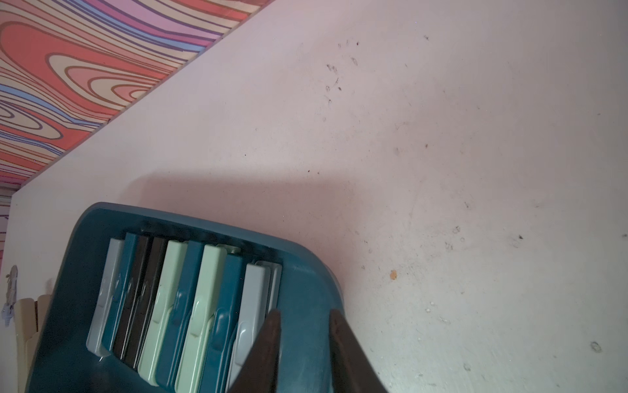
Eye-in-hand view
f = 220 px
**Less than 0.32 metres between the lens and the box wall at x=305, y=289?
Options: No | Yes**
Yes

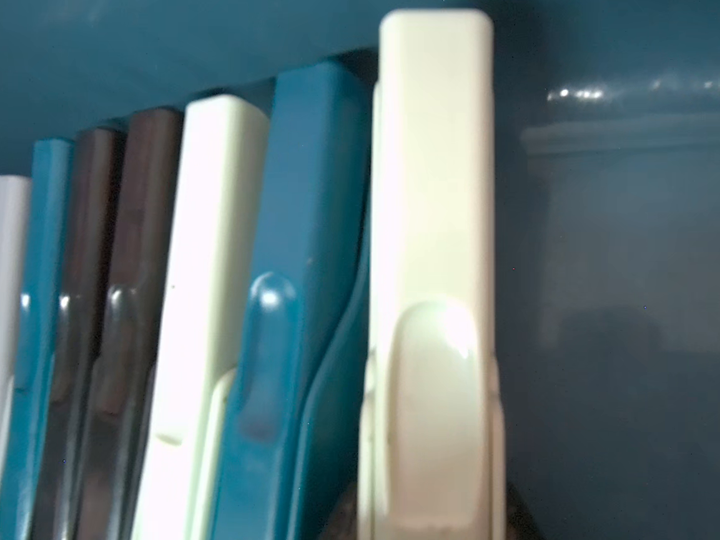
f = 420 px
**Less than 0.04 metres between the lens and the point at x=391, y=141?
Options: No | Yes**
No

